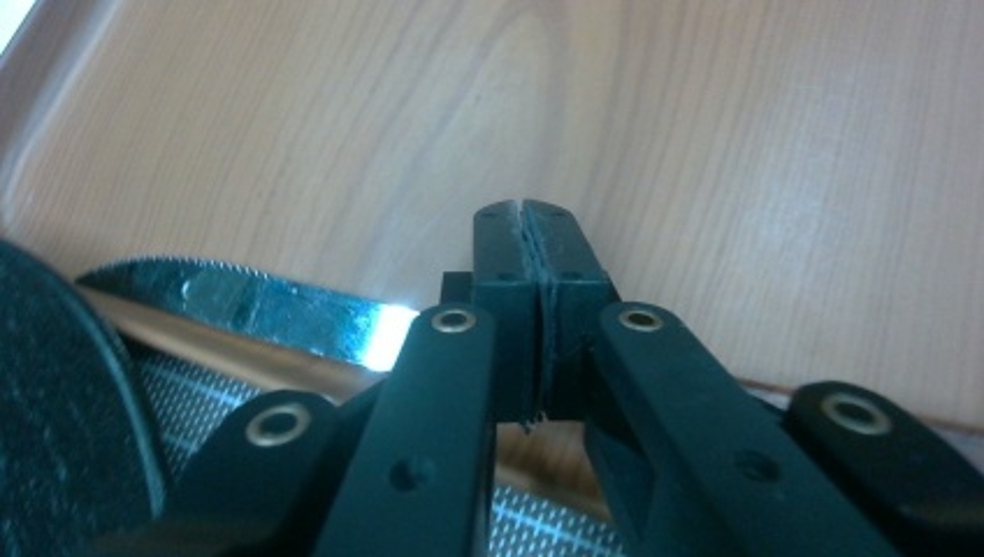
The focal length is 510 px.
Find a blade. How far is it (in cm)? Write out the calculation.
Pixel: (298, 316)
Endpoints: (237, 334), (254, 271)
Size in the image = sqrt((254 - 237)^2 + (334 - 271)^2) = 65 px
Actual size: about 1.5 cm
Distance from the camera = focal length * actual size / size in the image = 510 * 1.5 / 65 = 11.8 cm
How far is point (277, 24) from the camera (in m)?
0.14
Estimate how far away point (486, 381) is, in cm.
6.5
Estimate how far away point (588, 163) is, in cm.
11.4
